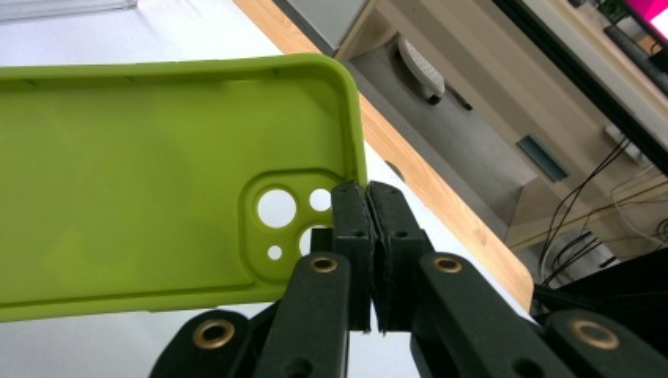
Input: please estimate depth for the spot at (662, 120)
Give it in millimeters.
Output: 1007 millimeters
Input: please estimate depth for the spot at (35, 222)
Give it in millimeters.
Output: 90 millimeters
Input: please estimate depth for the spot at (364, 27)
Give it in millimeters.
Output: 1478 millimeters
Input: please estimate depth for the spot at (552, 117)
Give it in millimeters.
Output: 1209 millimeters
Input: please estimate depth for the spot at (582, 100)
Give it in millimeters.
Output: 1128 millimeters
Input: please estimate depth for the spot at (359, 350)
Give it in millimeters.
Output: 272 millimeters
